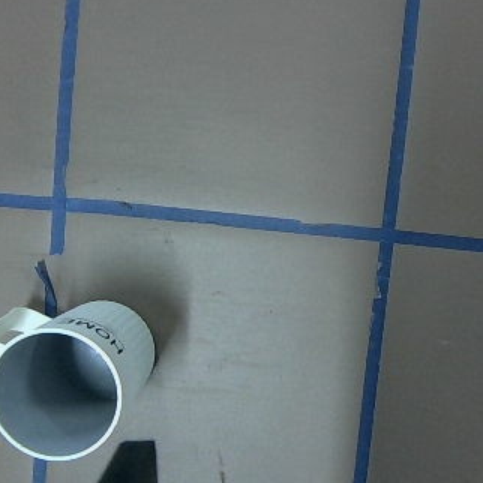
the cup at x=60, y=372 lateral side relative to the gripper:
left
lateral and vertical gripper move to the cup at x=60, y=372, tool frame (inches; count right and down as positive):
[-7.8, 4.0]
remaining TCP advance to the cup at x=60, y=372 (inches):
13.3
